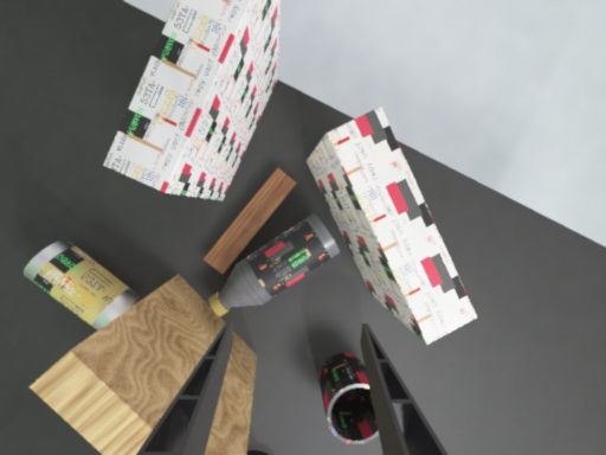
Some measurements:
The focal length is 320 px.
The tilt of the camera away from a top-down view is 6 deg.
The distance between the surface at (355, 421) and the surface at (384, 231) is 298 millimetres.
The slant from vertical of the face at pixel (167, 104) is 90 deg.
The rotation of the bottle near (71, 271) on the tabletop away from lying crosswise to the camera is 41 deg.
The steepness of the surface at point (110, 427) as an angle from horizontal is 0 deg.
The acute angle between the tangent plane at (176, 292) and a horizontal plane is 90 deg.
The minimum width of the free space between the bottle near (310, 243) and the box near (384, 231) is 20 millimetres.
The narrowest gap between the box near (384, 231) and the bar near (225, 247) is 29 millimetres.
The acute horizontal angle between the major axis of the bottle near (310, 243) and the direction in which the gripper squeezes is 35 deg.
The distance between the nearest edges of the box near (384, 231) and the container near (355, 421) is 94 millimetres.
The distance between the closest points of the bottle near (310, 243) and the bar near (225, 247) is 8 millimetres.
